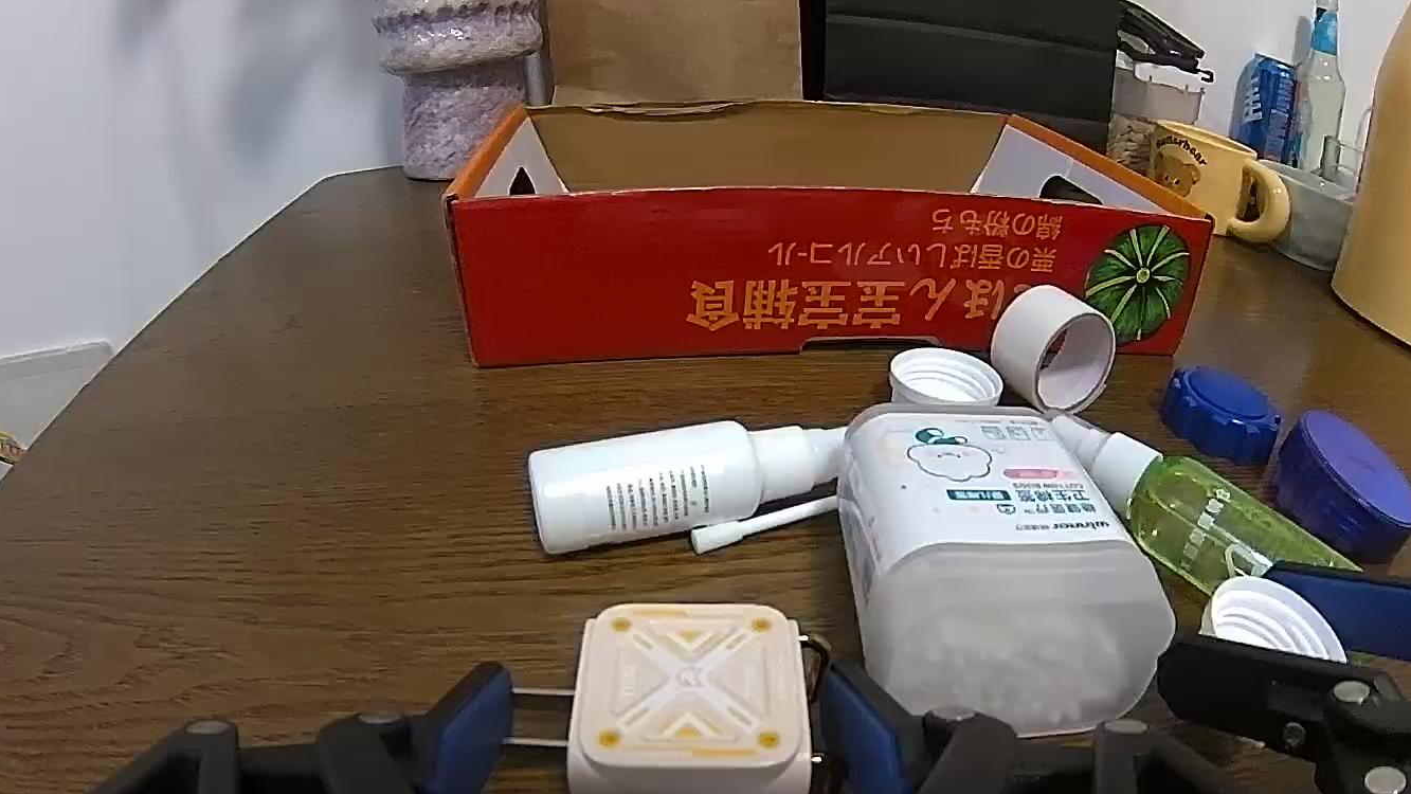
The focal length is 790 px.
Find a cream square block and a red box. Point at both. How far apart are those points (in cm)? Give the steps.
Cream square block: pixel (688, 726), depth ~ 13.2 cm
Red box: pixel (824, 276), depth ~ 29.6 cm
Difference across the image ~ 13.5 cm
Depth difference = 29.6 - 13.2 = 16.4 cm
Straight-line distance = sqrt(difference across the image**2 + depth difference**2) = sqrt(13.5**2 + 16.4**2) = 21.2 cm
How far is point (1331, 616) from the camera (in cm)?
14.1
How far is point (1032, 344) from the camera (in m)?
0.262
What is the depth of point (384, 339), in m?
0.343
